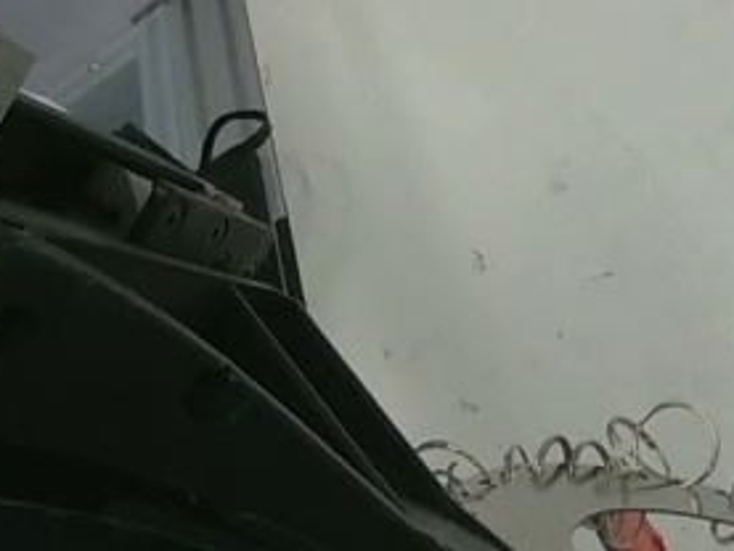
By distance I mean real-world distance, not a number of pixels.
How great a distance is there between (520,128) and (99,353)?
0.396 metres

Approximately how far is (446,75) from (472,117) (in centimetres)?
3.8

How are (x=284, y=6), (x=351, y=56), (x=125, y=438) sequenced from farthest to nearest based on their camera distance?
(x=284, y=6), (x=351, y=56), (x=125, y=438)

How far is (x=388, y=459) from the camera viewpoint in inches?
6.46

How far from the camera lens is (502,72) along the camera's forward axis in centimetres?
51.5

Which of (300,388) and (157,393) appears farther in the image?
(300,388)

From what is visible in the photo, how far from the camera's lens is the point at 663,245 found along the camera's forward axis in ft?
1.376

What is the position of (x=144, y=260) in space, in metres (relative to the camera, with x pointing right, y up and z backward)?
(-0.031, 0.002, -0.145)

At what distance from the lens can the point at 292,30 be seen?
641 millimetres

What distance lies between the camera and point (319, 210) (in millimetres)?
553

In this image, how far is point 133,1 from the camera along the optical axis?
743 millimetres

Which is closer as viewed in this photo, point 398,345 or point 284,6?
point 398,345

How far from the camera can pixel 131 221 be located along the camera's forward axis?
6.28 inches

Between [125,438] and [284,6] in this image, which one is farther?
[284,6]

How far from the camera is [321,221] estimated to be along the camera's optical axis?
54.9cm

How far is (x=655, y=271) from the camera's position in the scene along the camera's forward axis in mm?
416

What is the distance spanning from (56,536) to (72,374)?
0.83 inches

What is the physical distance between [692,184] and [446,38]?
18.0 cm

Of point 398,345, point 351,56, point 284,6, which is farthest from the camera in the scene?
point 284,6

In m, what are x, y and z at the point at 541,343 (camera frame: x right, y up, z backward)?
(0.071, -0.027, -0.434)

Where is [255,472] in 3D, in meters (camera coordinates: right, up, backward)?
(-0.014, -0.025, -0.136)

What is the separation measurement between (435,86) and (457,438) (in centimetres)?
19.3

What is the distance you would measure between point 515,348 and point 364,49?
227 mm
